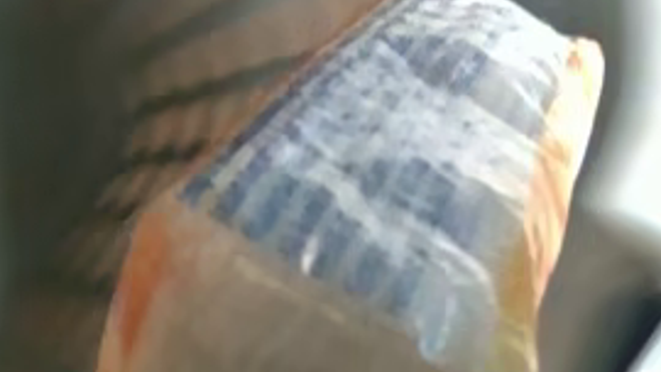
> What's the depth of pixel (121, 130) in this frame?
~0.387 m.
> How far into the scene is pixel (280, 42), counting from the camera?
~0.311 m.
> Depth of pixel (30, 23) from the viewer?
~0.367 m.
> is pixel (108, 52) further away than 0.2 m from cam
Yes.
